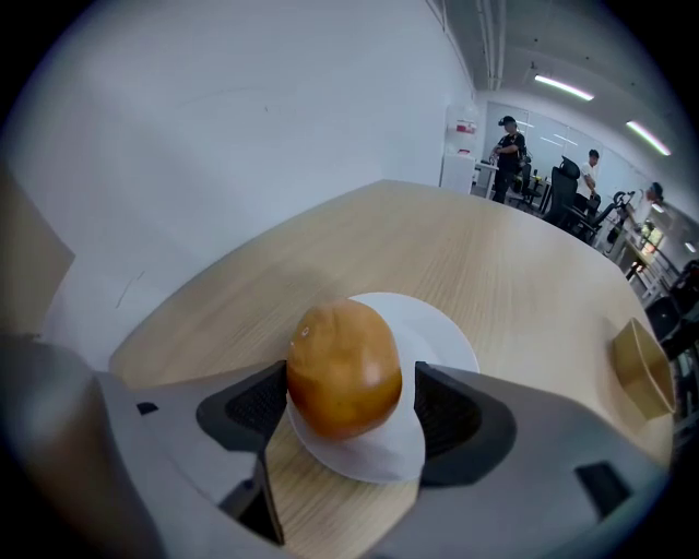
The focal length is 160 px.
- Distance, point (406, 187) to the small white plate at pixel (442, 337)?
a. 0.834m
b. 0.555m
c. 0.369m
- b
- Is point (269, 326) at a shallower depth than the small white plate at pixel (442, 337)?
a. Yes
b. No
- b
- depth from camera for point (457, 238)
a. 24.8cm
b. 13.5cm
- a
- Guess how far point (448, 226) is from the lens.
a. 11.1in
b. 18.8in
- a
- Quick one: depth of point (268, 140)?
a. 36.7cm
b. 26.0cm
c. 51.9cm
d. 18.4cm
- b
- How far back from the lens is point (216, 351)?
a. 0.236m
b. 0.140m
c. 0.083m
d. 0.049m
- b
